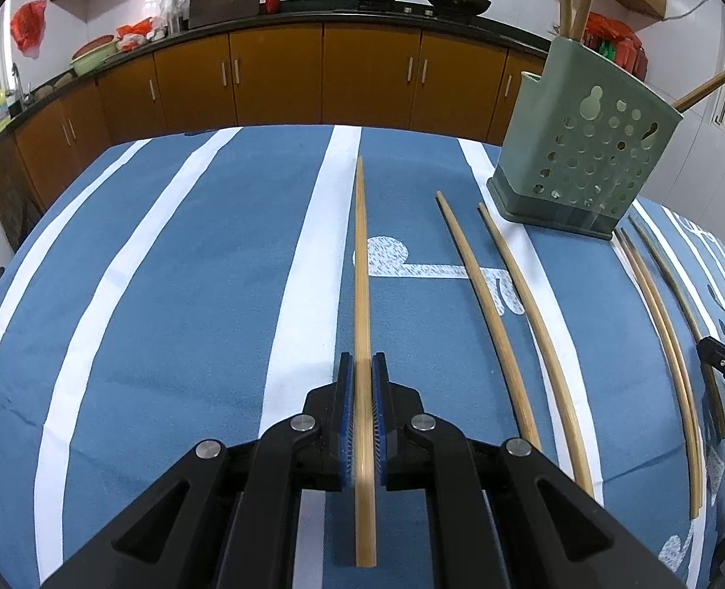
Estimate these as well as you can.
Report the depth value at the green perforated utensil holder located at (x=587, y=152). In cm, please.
Approx. 15.6 cm.
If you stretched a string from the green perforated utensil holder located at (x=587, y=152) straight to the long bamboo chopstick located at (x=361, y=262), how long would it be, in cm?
Approx. 17.9 cm.
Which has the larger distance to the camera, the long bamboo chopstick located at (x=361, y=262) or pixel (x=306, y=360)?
The long bamboo chopstick located at (x=361, y=262).
